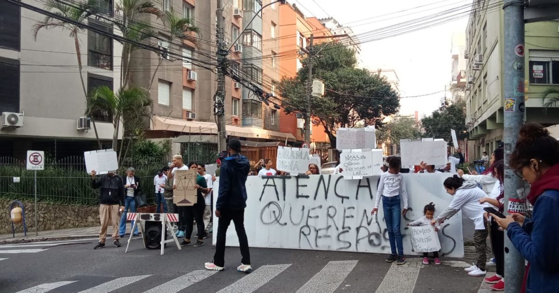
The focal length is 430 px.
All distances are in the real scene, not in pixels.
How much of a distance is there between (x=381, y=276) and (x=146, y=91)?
55.7 feet

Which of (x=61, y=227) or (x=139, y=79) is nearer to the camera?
(x=61, y=227)

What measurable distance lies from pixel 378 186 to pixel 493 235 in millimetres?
2059

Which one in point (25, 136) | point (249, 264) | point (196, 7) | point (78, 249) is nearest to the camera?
point (249, 264)

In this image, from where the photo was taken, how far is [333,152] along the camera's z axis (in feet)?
160

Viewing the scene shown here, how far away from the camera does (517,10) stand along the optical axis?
4.16m

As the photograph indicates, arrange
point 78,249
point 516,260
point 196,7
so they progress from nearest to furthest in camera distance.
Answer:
point 516,260, point 78,249, point 196,7

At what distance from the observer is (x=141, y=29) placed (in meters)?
16.8

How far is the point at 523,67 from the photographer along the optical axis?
4.13 metres

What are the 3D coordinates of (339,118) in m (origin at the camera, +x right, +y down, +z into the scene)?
(4.86, -2.29, 34.97)

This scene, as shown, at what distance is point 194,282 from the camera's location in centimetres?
607

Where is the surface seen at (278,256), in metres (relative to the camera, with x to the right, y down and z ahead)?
(-0.02, 1.92, 7.52)

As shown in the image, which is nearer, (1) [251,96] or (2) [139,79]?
(2) [139,79]

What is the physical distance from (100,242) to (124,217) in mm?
1647

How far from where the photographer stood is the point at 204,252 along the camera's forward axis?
8.08m

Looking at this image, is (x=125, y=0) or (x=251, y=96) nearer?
(x=125, y=0)

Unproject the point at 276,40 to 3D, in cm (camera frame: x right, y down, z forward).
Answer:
(-28, -966, 3922)

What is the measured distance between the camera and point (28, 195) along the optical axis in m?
15.7

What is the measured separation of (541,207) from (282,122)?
125 feet

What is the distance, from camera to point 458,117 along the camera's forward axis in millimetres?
46094

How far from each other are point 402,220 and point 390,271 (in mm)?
1221

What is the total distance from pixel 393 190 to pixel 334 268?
150 centimetres

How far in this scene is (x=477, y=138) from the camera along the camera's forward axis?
129 ft
